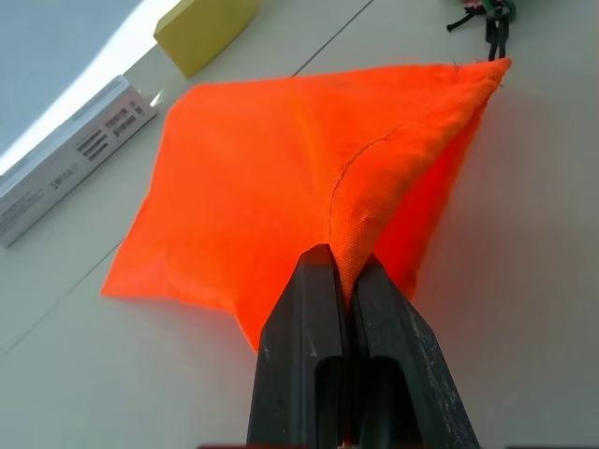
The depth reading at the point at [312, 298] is 7.0 cm.
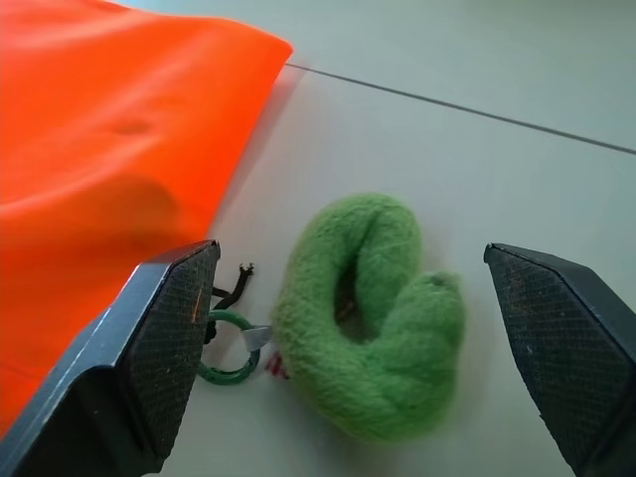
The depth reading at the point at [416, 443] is 9.9 cm.
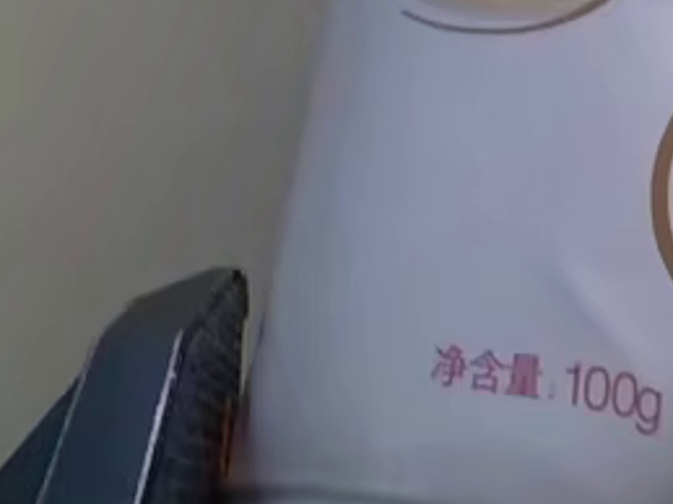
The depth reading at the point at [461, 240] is 7.9 cm.
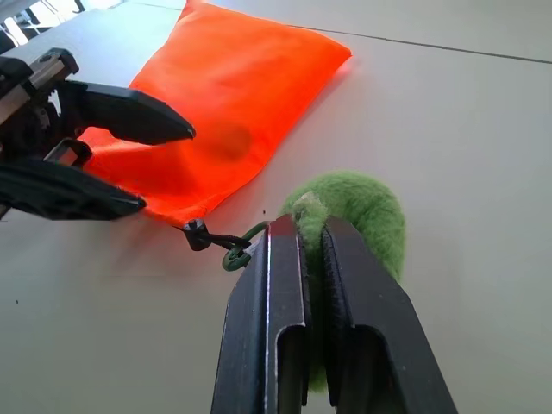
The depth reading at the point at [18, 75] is 15.5 cm.
